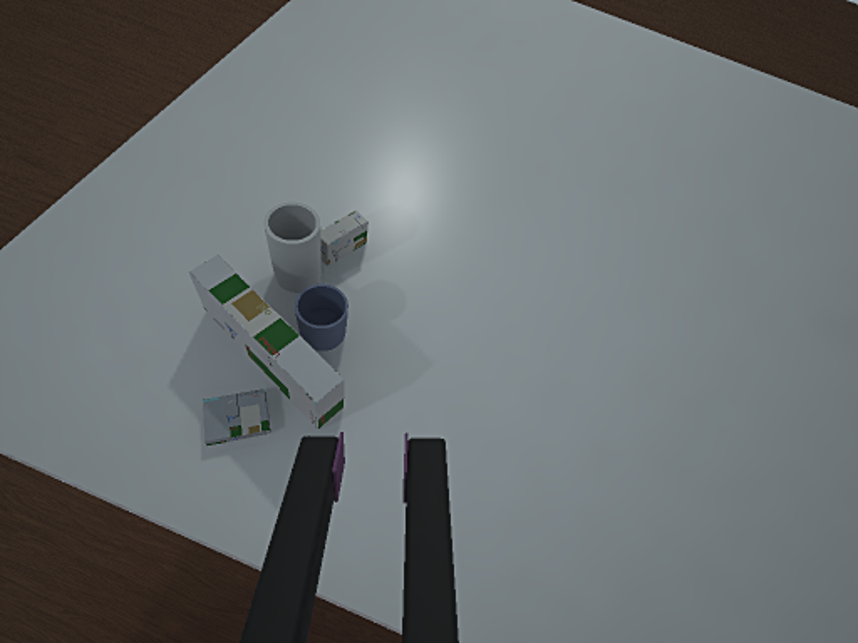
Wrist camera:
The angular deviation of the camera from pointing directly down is 32°.
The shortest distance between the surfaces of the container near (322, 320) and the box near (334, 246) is 5.5cm.
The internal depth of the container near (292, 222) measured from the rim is 7.6cm.
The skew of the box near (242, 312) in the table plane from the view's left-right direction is 43°.
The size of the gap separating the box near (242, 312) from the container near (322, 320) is 1.6cm.
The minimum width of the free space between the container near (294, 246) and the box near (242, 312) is 4.1cm.
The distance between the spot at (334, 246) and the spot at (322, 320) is 8.0cm.
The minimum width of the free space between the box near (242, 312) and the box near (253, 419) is 1.1cm.
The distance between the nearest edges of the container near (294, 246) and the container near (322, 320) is 2.4cm.
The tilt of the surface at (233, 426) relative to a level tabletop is 1°.
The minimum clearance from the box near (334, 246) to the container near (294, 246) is 0.6cm.
